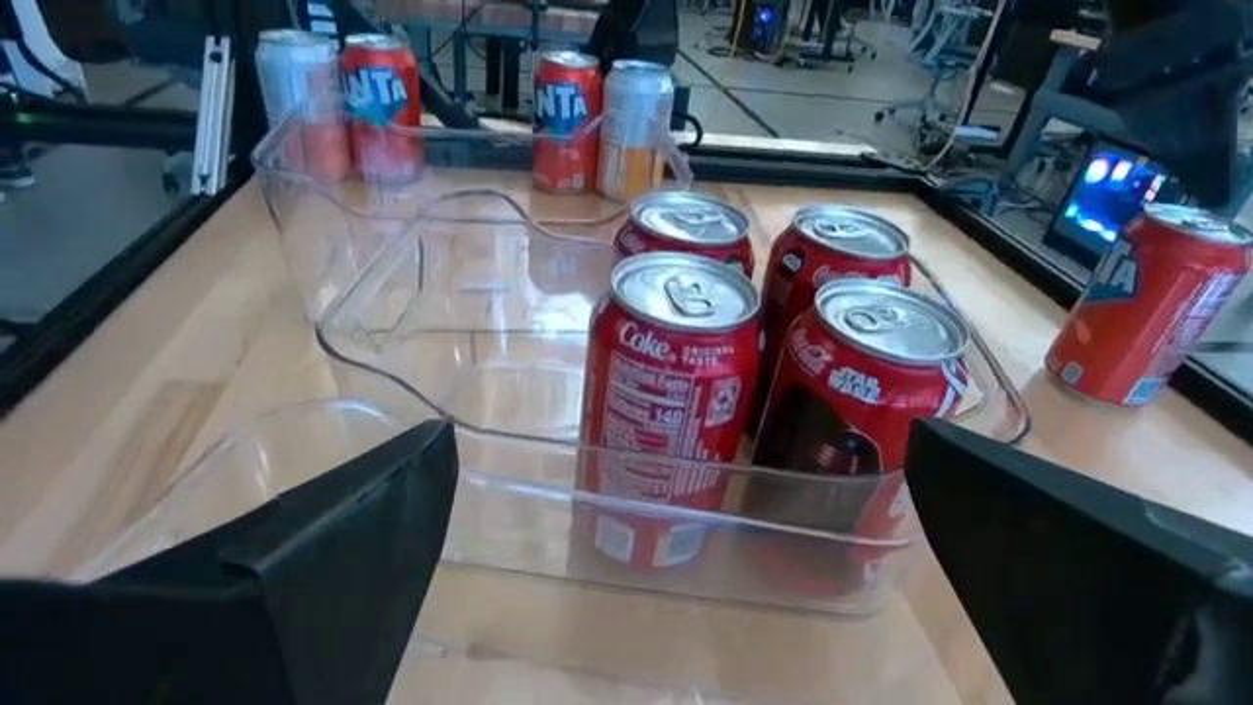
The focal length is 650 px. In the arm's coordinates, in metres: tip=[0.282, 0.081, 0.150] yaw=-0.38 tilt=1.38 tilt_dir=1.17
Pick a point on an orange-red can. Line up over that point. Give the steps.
Orange-red can: at (1148, 294)
Spot straight below the gripper: below the image
Error right in the image ≈ 0.309 m
Error up in the image ≈ 0.268 m
Image right, in the arm's axes = (cos(yaw), sin(yaw)) = (cos(-0.38), sin(-0.38)) = (0.929, -0.371)
Image up, in the arm's axes = (-sin(yaw), cos(yaw)) = (0.371, 0.929)
Move = error right * image right + error up * image up = 0.309 * (0.929, -0.371) + 0.268 * (0.371, 0.929) = (0.386, 0.134) m
Target = tip + move = (0.282, 0.081) + (0.386, 0.134) = (0.668, 0.215) m
Distance to move = sqrt(0.386^2 + 0.134^2) = 0.409 m
Lined up before moving (within 0.02 m)? 0.409 >= 0.02, so no
